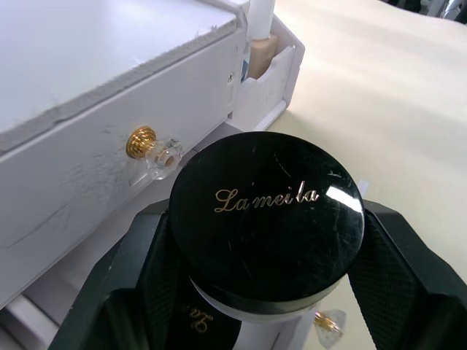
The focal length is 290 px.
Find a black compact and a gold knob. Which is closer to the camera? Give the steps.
Black compact: pixel (265, 219), depth ~ 7.1 cm
Gold knob: pixel (142, 141), depth ~ 10.8 cm
Comparison: 7.1 < 10.8
Answer: black compact
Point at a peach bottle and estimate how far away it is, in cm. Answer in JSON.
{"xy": [263, 44], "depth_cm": 22.3}
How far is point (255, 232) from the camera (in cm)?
6.9
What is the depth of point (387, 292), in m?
0.066
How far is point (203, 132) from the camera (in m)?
0.153
